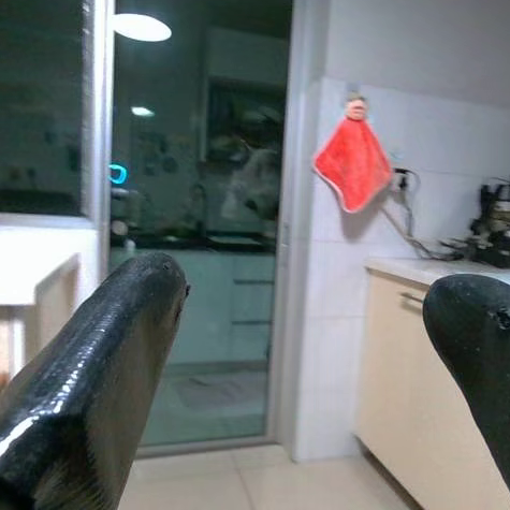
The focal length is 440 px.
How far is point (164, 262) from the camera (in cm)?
9.5
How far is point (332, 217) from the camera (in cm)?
132.2
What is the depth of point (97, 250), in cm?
119.2
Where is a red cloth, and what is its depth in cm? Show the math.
Position in the image: (352, 161)
Edge pixels: (333, 135), (375, 193)
Apparent size = √((375 − 333)² + (193 − 135)²) = 72 px
Real size ≈ 21.0 cm
Distance = focal length × real size ÷ apparent size = 440 × 21.0 ÷ 72 = 128.3 cm
